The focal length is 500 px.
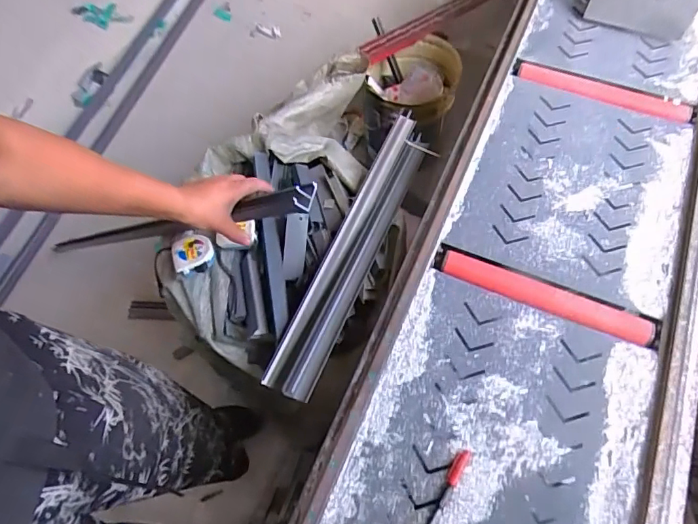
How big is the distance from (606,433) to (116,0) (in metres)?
2.395

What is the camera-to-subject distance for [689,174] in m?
0.814

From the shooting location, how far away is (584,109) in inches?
35.41

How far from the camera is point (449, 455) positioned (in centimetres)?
63.2

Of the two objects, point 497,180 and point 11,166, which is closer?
point 11,166

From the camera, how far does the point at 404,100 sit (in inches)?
57.81

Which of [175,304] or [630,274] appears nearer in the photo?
[630,274]

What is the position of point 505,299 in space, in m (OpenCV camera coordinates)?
(0.229, 0.054, 0.731)

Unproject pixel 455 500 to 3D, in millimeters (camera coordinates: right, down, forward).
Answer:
(129, 289, 608)

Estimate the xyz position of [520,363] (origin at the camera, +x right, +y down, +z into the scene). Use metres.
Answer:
(0.235, 0.139, 0.686)

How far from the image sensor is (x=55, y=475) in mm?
444

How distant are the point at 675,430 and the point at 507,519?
0.245 m

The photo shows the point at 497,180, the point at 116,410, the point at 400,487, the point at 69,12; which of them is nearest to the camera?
the point at 116,410

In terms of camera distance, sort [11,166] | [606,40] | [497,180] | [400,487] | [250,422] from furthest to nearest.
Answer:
[250,422] → [606,40] → [497,180] → [400,487] → [11,166]

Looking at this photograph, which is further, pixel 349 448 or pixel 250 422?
pixel 250 422

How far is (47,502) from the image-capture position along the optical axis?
1.453 ft

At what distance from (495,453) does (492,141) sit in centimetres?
51.7

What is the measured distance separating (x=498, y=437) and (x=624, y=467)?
15.2 centimetres

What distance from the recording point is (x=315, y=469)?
0.624 meters

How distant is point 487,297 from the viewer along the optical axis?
2.412 feet

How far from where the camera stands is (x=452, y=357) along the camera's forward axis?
692 millimetres

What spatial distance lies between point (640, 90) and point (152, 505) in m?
1.400

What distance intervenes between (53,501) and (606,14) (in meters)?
1.145
